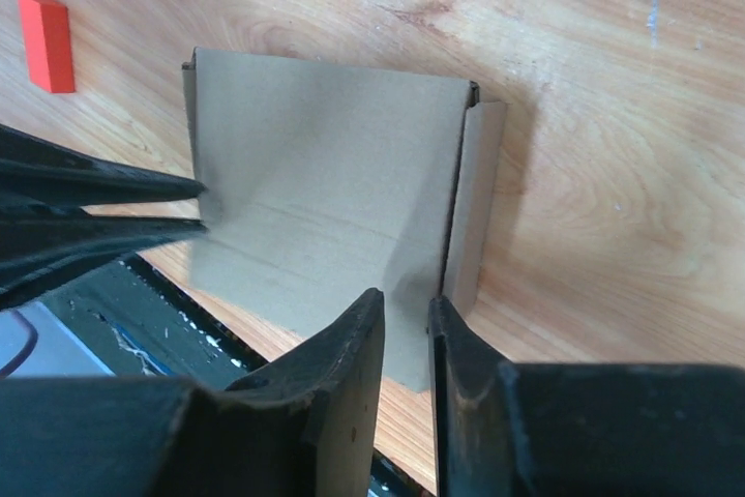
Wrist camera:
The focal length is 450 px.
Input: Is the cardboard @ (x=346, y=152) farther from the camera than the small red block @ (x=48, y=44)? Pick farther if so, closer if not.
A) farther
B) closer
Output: B) closer
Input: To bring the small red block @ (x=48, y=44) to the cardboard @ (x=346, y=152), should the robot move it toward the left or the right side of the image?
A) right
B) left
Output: A) right
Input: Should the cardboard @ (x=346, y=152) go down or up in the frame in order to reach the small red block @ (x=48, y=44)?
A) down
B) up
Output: B) up
